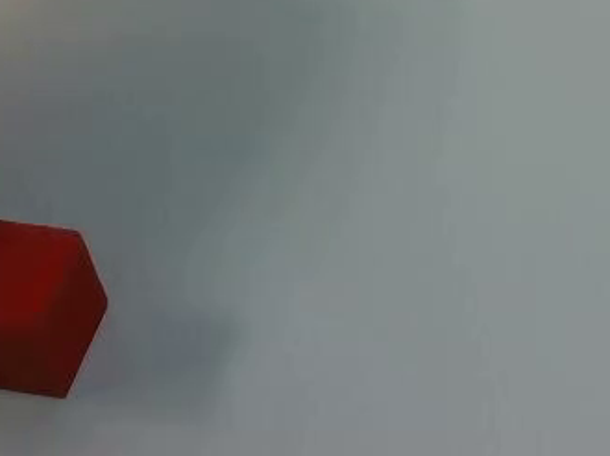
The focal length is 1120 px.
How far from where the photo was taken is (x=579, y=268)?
474 mm

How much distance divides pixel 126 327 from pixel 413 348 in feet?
0.40

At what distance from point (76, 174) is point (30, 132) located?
40 millimetres

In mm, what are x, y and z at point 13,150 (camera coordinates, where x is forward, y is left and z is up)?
(555, 139, 37)

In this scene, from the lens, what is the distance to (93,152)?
549 mm

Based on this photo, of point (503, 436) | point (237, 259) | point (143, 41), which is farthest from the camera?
point (143, 41)

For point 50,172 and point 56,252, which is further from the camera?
point 50,172

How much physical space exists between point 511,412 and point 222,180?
0.18 metres

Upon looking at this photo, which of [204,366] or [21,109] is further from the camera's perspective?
[21,109]

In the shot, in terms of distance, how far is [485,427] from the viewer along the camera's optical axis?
430 mm

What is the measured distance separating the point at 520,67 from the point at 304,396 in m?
0.21

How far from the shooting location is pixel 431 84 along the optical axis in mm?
558

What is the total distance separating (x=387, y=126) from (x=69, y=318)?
180mm

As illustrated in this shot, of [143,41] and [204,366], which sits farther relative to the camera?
[143,41]

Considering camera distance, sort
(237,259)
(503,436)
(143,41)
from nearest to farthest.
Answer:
(503,436), (237,259), (143,41)

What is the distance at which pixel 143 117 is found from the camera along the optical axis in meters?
0.56

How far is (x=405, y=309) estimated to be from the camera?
47.0 cm

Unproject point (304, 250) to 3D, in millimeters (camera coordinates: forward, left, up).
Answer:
(497, 0, -10)

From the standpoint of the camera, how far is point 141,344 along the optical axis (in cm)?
47.3

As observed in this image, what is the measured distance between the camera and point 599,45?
0.56m

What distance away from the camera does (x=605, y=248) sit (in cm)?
48.0

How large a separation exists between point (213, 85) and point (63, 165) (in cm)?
8.4

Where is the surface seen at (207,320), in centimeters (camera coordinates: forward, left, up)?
(47.7, 4.1, -3.9)
